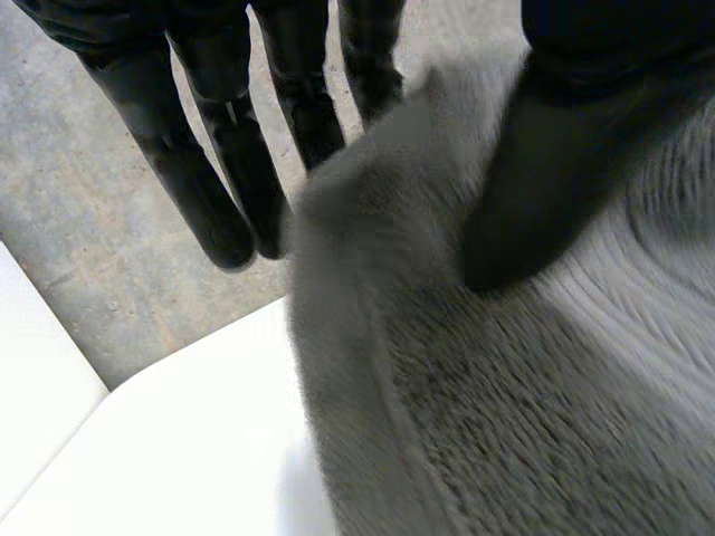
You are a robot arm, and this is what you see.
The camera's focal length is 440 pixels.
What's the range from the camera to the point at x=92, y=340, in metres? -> 0.516 m
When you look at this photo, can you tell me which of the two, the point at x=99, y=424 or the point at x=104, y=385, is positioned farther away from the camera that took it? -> The point at x=104, y=385
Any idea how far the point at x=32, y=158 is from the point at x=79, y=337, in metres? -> 0.207 m
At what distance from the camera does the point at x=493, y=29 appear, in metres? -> 0.517 m
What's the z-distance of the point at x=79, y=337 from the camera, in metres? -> 0.512 m
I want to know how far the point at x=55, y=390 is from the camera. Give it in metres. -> 0.432 m
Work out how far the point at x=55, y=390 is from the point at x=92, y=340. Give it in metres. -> 0.093 m
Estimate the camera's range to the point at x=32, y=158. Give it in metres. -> 0.467 m
